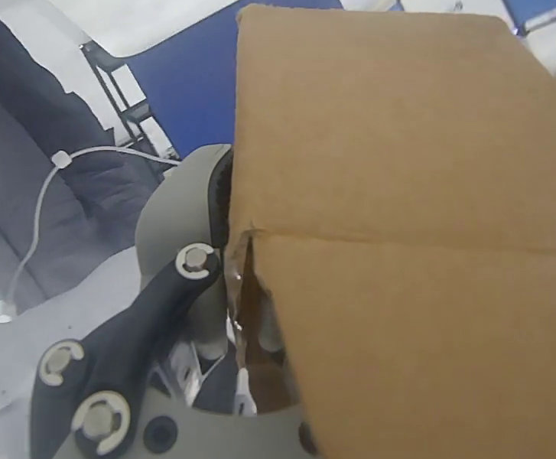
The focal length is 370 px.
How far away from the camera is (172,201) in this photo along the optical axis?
10.9 centimetres

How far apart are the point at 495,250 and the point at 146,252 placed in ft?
0.292

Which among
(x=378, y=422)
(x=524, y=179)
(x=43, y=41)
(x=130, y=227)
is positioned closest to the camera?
(x=378, y=422)

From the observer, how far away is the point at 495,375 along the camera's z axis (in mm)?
69

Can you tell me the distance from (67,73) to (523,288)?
222.5cm

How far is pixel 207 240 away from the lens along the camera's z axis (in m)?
0.103

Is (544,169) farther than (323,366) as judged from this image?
Yes

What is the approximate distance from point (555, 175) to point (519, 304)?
0.039 meters

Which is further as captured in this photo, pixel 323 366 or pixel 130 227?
pixel 130 227

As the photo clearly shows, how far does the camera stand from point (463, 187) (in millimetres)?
88

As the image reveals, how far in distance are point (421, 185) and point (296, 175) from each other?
29 mm

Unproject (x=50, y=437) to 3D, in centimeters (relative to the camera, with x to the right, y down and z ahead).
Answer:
(-3.9, 3.6, 6.3)

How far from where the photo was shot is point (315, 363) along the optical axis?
66 millimetres

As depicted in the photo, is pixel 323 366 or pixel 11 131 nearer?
pixel 323 366

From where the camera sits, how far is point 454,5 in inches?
144.71

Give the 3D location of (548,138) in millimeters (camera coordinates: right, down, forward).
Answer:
(72, -24, 98)

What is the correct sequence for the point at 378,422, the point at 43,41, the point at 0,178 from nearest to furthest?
the point at 378,422
the point at 0,178
the point at 43,41

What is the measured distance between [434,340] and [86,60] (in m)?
2.173

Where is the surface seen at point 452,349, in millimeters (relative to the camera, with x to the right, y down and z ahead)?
(31, 21, 70)

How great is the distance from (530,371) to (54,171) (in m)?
0.853

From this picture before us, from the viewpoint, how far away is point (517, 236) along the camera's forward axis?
3.27 inches

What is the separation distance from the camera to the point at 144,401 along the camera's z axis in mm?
64

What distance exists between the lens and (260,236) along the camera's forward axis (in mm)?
76
